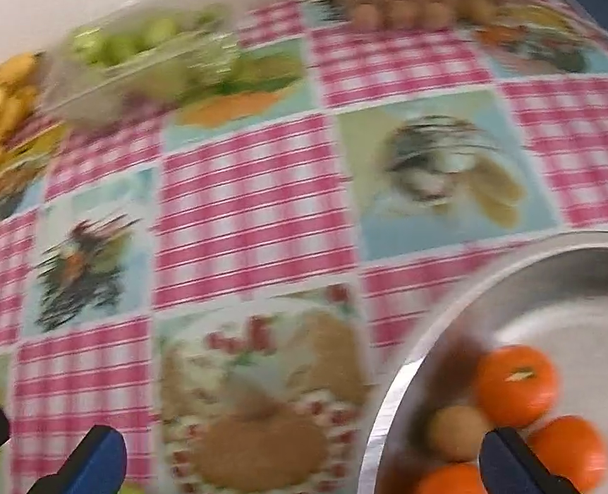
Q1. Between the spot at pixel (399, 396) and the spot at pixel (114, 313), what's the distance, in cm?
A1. 18.3

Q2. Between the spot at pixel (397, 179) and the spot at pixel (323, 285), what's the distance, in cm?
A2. 8.0

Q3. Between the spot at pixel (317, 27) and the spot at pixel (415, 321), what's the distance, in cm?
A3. 29.0

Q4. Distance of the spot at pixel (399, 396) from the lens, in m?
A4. 0.164

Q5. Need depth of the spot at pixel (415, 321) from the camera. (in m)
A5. 0.208

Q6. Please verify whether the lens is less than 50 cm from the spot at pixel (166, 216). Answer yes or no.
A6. Yes.

